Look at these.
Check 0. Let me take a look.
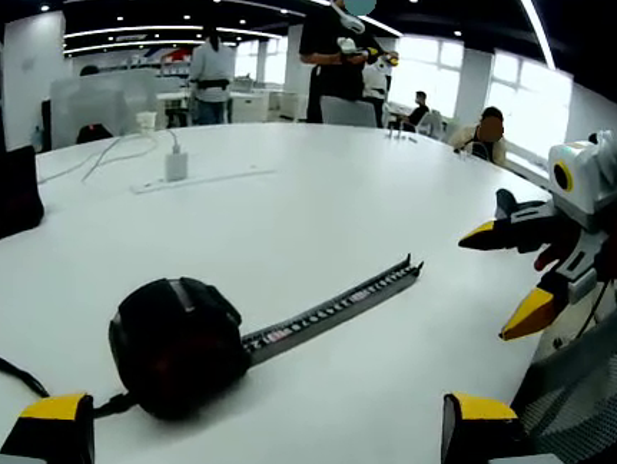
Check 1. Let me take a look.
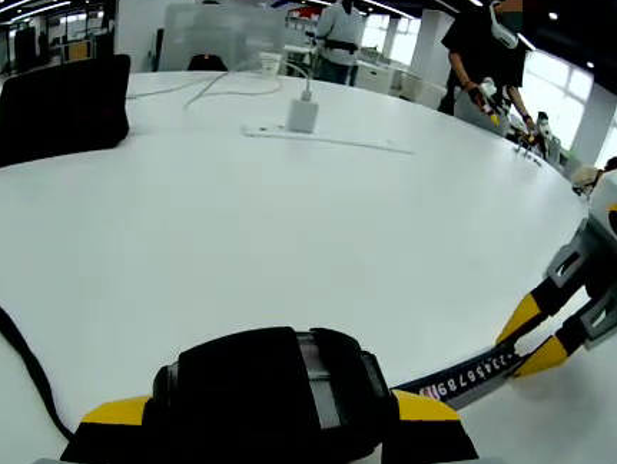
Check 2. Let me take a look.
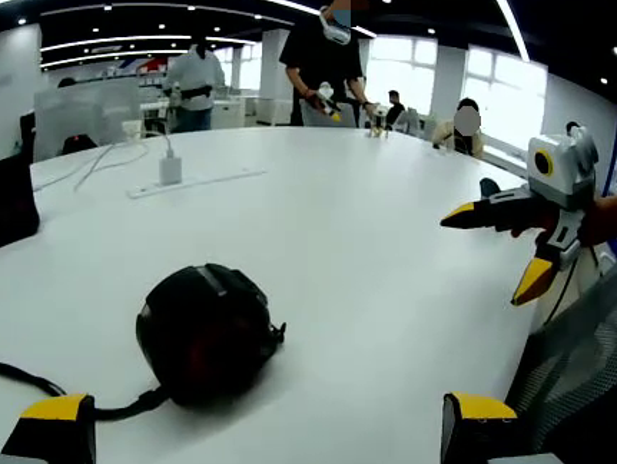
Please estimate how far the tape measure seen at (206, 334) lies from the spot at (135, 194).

roughly 0.46 m

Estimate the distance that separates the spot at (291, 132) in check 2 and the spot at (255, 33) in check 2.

roughly 6.03 m

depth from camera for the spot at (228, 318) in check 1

roughly 0.18 m

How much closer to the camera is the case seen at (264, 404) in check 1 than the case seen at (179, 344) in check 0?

0.08 m

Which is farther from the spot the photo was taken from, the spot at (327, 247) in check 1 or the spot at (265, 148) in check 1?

the spot at (265, 148) in check 1

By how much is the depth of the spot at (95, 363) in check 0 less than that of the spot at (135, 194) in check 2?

0.32 m

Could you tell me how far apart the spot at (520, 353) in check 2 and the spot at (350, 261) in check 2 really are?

roughly 0.24 m

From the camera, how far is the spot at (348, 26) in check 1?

roughly 2.39 m

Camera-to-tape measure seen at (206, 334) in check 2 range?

roughly 0.15 m

